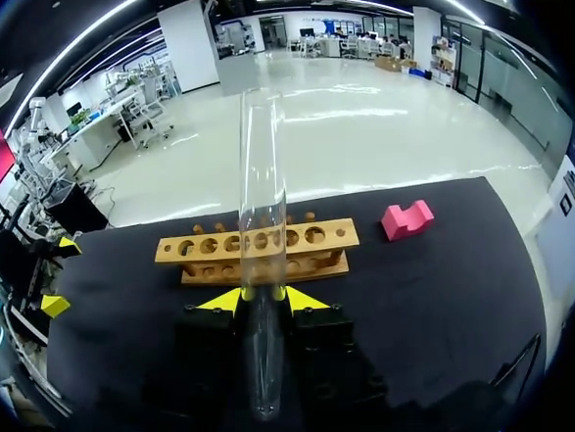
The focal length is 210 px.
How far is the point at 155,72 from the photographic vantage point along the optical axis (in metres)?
3.257

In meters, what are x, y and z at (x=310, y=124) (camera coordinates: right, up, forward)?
(0.274, 1.046, 2.218)

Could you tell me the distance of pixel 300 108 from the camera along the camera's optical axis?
253.5 centimetres

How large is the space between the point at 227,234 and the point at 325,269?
0.136m

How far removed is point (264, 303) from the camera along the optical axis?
93 millimetres

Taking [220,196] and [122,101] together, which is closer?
[220,196]

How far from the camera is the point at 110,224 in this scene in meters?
1.426

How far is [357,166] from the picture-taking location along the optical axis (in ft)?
5.596

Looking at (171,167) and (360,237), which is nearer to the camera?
(360,237)

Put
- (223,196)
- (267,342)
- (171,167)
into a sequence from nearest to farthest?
(267,342) < (223,196) < (171,167)

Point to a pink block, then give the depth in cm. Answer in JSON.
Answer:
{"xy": [407, 220], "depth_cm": 28.3}

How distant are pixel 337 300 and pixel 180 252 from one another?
0.206 meters

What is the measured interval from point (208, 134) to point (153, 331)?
247.1 centimetres

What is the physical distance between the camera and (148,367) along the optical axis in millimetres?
183

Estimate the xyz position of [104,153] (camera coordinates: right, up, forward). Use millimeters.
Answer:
(-3088, 1084, 2369)

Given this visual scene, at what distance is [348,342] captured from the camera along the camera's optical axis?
6.9 cm

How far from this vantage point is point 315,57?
492.8 centimetres

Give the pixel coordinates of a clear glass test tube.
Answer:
(263, 232)

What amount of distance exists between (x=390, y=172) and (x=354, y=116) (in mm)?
1136
